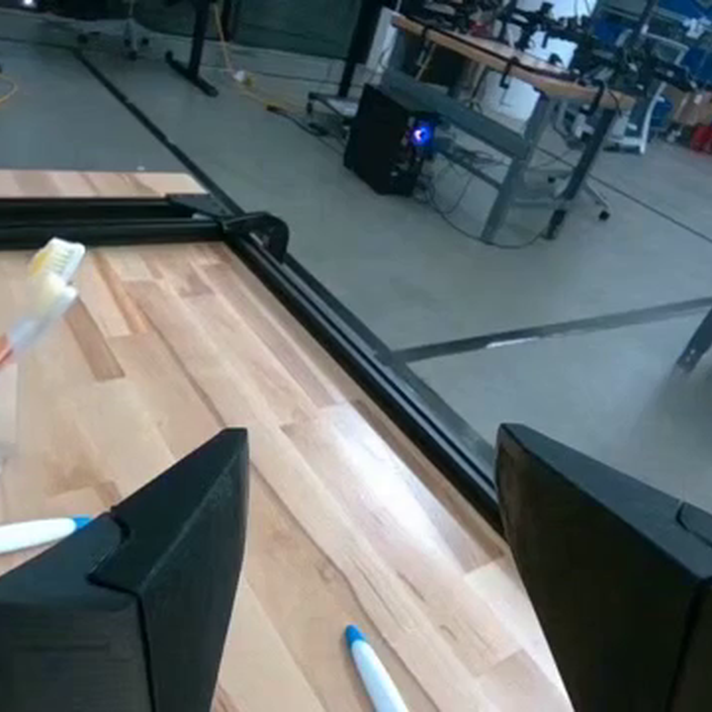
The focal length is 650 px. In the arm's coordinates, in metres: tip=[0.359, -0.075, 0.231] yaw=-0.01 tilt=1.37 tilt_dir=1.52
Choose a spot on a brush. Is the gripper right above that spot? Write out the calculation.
Brush: pixel (12, 536)
Where the gripper would land: below the image
Offset right in the image: about -0.134 m
Offset up in the image: about 0.157 m
Image right, in the arm's axes = (cos(yaw), sin(yaw)) = (cos(-0.01), sin(-0.01)) = (1.000, -0.010)
Image up, in the arm's axes = (-sin(yaw), cos(yaw)) = (0.010, 1.000)
Move = offset right * image right + offset up * image up = -0.134 * (1.000, -0.010) + 0.157 * (0.010, 1.000) = (-0.132, 0.158) m
Target = tip + move = (0.359, -0.075) + (-0.132, 0.158) = (0.227, 0.083) m
Length of the move = sqrt((-0.132)^2 + 0.158^2) = 0.206 m
Lined up (within 0.02 m)? 0.206 >= 0.02, so no
